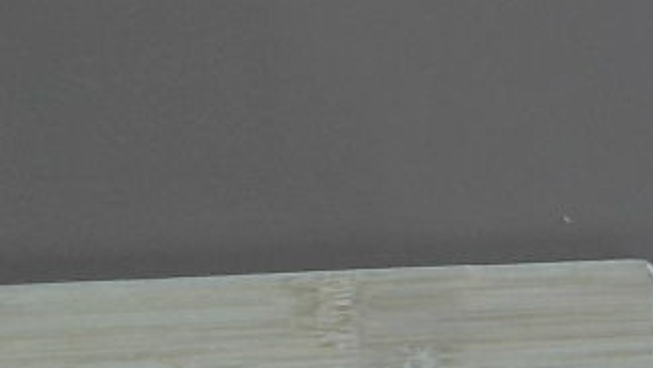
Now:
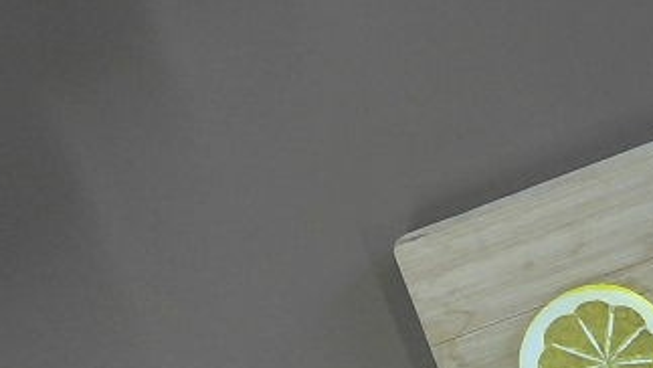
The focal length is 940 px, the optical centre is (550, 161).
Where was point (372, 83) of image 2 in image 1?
out of view
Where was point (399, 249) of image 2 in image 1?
out of view
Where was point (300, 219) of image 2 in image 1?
out of view
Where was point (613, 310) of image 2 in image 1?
out of view
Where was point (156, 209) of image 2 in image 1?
out of view
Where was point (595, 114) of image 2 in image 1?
out of view
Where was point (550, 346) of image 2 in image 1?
out of view
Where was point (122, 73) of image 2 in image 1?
out of view
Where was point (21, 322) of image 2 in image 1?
out of view
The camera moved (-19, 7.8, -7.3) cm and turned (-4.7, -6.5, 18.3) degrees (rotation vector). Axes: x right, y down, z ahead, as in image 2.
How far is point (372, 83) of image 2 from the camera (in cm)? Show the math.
In image 1: out of view, so can't triangulate
Estimated depth ≈ 35.1 cm
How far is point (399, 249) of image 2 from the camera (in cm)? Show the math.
In image 1: out of view, so can't triangulate
Estimated depth ≈ 34.0 cm
